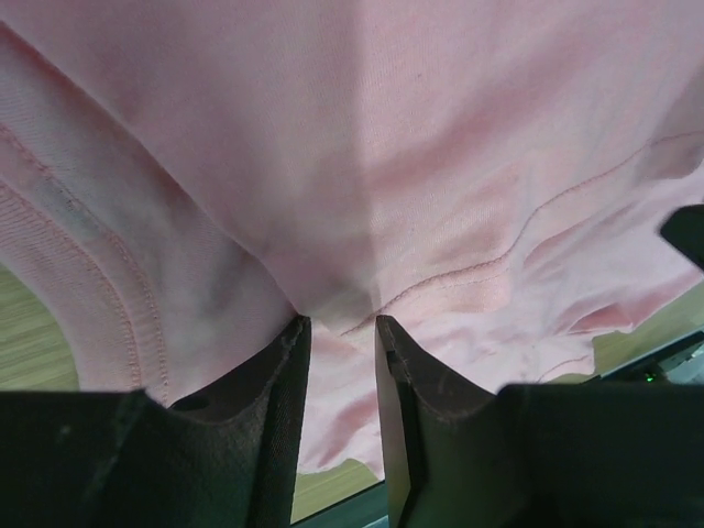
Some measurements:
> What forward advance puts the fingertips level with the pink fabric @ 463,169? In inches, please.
Something like 0.7 in.
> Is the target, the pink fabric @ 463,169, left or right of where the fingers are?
Right.
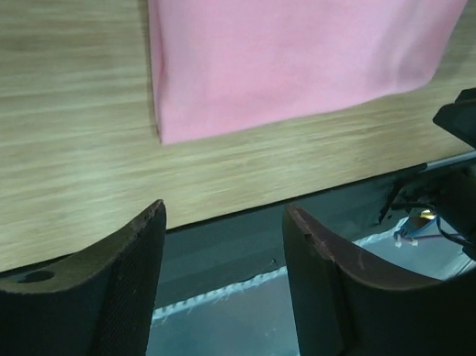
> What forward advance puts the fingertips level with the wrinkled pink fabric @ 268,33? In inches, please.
Something like 3.8 in.
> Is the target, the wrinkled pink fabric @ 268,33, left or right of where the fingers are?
Right.
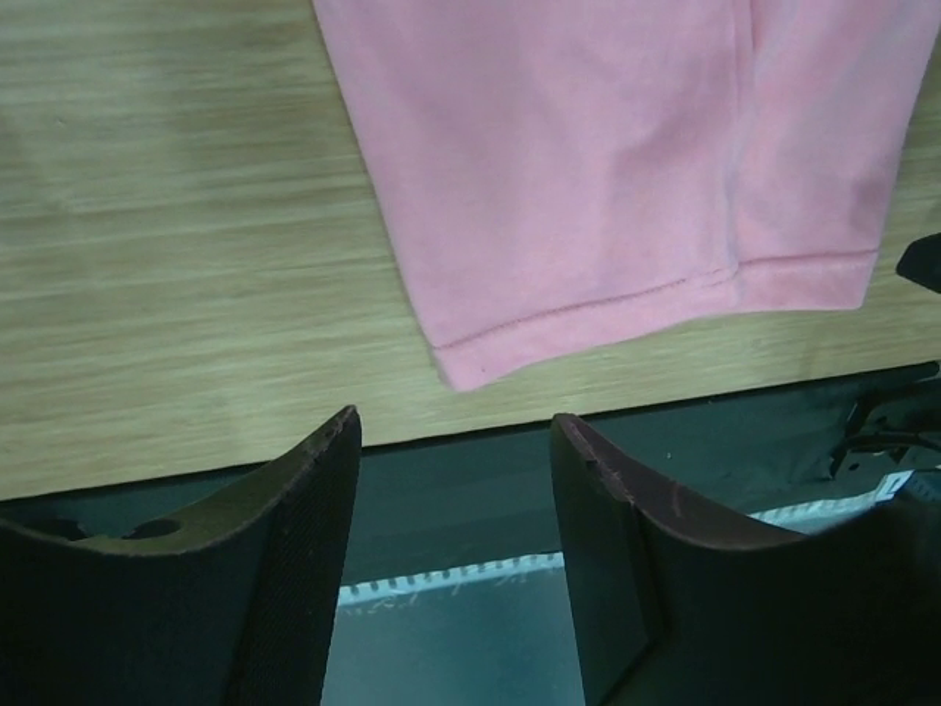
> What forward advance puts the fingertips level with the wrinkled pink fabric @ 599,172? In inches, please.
Something like 4.0 in.
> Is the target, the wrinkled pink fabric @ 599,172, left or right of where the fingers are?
Right.
